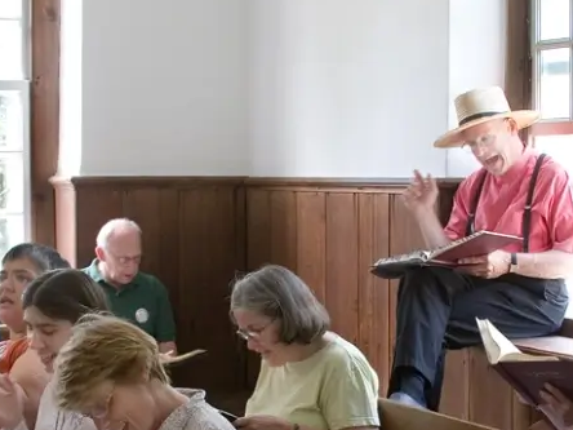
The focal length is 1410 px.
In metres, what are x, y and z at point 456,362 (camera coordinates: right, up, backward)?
(0.70, -0.61, -5.80)

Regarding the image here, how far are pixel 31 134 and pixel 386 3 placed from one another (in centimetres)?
246

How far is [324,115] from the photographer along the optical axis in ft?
22.5

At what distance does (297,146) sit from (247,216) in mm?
748

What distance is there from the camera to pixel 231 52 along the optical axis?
779cm

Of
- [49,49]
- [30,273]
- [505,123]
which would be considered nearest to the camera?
[30,273]

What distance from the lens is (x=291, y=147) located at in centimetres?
722

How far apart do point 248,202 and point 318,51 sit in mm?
1131

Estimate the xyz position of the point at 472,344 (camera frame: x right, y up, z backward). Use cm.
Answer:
(71, -49, -533)

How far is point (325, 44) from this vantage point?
6.86 meters

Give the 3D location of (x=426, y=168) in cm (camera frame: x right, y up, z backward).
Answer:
(61, 20, -613)

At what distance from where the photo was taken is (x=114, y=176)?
7548 mm

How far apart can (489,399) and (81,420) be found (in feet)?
7.92

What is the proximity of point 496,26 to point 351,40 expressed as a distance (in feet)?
2.86

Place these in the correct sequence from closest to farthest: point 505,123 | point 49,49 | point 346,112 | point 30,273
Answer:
1. point 30,273
2. point 505,123
3. point 346,112
4. point 49,49

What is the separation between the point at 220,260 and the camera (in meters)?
7.78

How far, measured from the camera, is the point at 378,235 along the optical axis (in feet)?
20.8

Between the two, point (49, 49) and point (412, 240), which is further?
point (49, 49)

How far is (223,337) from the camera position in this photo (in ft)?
25.5

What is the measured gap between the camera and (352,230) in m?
6.56

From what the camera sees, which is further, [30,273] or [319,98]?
[319,98]

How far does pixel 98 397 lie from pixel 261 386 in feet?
3.71

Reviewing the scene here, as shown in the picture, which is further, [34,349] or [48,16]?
[48,16]
